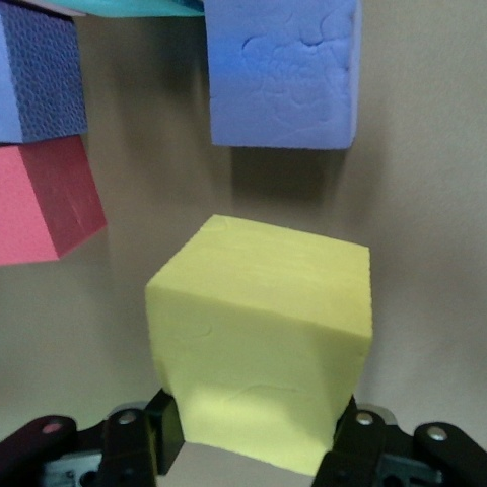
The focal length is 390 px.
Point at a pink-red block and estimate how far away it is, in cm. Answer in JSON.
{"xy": [13, 202], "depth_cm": 19.5}
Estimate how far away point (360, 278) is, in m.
0.126
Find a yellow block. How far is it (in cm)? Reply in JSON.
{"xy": [264, 341], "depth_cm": 10.5}
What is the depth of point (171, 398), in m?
0.130
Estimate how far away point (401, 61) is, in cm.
19.0
